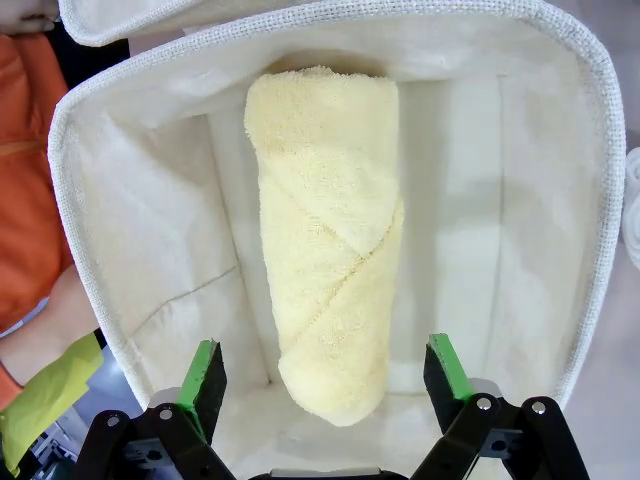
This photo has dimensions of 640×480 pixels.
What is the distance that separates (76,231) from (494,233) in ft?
0.814

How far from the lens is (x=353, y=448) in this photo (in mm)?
257

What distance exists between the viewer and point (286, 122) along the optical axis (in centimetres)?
15.8

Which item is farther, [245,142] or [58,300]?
[58,300]

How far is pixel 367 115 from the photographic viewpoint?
15.7cm

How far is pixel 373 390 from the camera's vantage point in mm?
235

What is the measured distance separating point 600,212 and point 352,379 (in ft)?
0.578

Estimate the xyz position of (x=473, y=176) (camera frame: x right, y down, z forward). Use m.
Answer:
(0.099, -0.045, 0.215)

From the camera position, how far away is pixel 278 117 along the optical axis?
0.519ft

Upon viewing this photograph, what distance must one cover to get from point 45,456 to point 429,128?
13.277 feet

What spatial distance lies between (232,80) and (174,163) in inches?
3.04

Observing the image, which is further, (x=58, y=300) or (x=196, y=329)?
(x=58, y=300)

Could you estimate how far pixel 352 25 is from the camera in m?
0.092

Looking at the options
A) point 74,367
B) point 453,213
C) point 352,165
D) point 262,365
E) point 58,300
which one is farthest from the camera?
point 74,367

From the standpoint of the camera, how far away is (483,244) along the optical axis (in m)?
0.231

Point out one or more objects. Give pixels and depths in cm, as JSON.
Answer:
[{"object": "pale yellow towel", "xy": [326, 241], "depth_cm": 18.1}]

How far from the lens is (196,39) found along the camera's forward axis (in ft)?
0.316

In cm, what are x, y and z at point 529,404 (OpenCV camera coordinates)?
(6.2, 4.6, 8.6)
